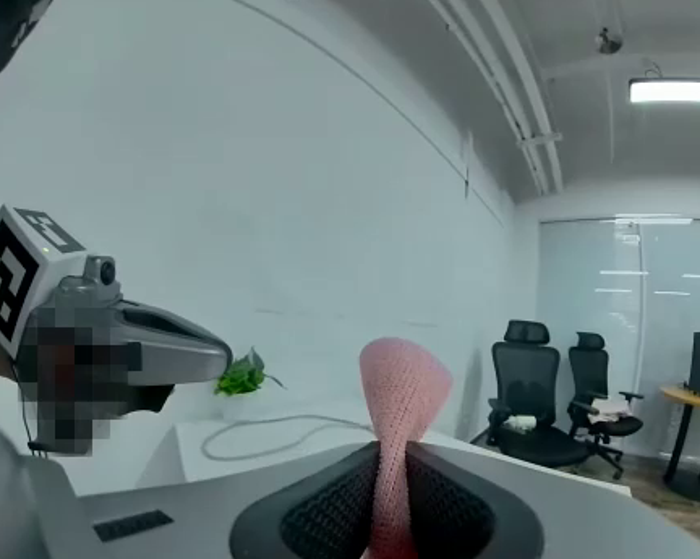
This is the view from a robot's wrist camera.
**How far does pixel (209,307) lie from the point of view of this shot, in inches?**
The camera is 25.8 in from pixel (209,307).

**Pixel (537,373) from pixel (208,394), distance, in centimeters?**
Just about 185.4 cm.

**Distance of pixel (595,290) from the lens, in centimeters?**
Roughly 168.7 cm.

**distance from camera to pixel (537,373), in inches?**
Looks like 51.1 in.

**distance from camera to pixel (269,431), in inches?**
Pixel (269,431) sits about 22.2 in away.

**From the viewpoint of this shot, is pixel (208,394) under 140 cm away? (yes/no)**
yes

